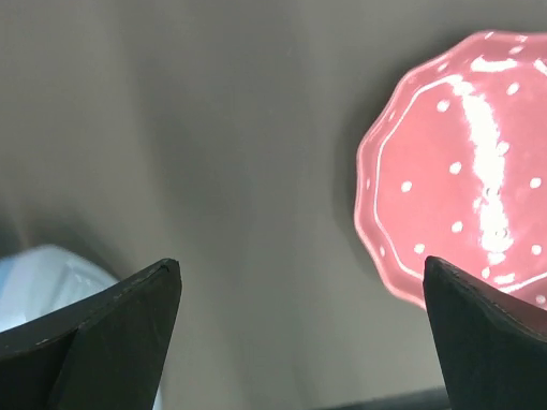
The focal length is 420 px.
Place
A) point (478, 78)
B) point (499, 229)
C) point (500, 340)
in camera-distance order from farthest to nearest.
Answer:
1. point (499, 229)
2. point (478, 78)
3. point (500, 340)

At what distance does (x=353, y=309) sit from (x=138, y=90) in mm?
220

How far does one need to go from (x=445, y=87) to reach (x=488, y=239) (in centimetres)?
11.1

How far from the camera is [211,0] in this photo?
0.28 meters

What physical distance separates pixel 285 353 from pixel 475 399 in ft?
0.79

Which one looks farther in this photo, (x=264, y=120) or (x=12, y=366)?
(x=264, y=120)

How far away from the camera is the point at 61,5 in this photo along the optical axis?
0.923 ft

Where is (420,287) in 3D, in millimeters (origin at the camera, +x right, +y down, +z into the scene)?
(106, 59, 294)

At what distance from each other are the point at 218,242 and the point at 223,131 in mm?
80

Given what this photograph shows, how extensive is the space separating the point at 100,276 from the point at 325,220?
15.8cm

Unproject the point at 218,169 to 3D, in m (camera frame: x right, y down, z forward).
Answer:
(-0.038, -0.025, 0.298)

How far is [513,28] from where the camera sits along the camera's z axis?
268 mm

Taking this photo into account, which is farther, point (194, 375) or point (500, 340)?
point (194, 375)

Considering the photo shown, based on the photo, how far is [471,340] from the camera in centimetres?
10.2

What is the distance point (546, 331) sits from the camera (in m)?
0.08

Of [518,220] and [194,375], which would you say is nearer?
[518,220]

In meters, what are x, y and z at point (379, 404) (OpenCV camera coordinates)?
(0.086, 0.162, 0.331)

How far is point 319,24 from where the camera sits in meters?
0.28

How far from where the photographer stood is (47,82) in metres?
0.29

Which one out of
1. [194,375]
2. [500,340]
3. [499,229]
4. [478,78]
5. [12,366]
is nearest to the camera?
[12,366]

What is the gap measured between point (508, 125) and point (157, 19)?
243 mm

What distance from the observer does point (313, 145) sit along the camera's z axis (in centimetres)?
29.1

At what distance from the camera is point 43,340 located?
7.9 centimetres
